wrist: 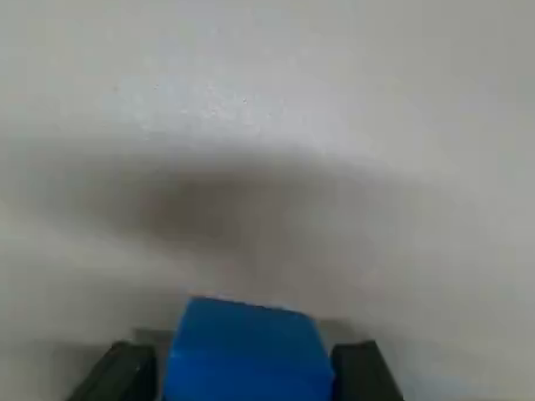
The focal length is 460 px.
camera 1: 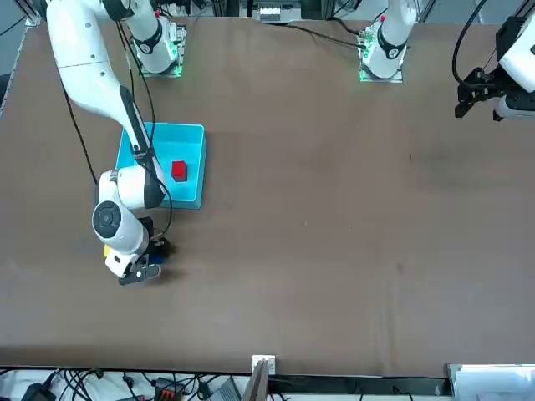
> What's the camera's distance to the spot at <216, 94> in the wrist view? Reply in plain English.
6.6 inches, roughly.
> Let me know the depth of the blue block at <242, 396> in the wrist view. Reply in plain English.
5.0 inches or so.
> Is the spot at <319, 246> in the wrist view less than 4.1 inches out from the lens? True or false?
False.
